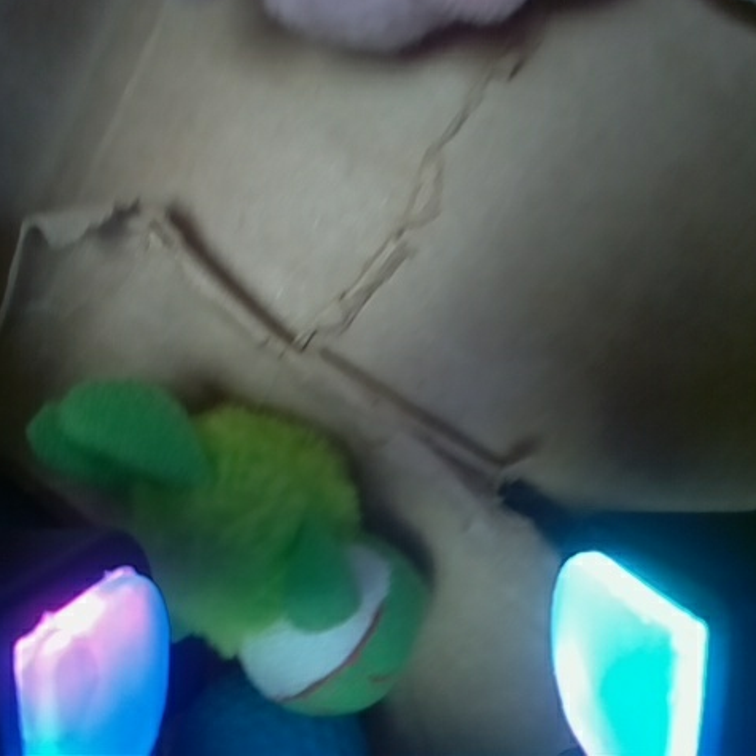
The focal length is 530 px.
Question: If fog creeps into the image from the top edge, which of the green plush toy or the blue ball is swallowed first?
Options: the blue ball | the green plush toy
Answer: the green plush toy

Question: If this picture were projected onto a screen, which side would the green plush toy be on for the audience in front: left or right?
Options: right | left
Answer: left

Question: Would the green plush toy mostly fit inside a crop of the image's left half?
Options: yes | no
Answer: yes

